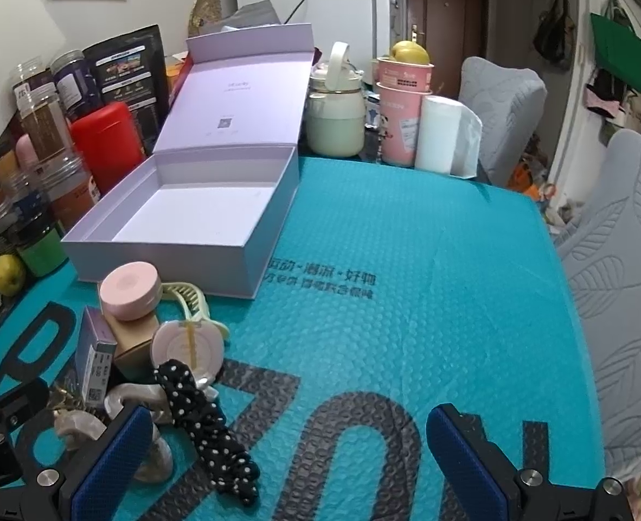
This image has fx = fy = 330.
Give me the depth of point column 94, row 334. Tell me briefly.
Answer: Close to 17.8 cm.
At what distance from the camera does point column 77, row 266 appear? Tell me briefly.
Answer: Somewhere near 30.3 cm.
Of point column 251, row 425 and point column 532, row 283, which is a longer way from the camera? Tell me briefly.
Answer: Point column 532, row 283 lies farther out.
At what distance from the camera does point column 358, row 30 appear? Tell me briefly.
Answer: Roughly 91.2 cm.
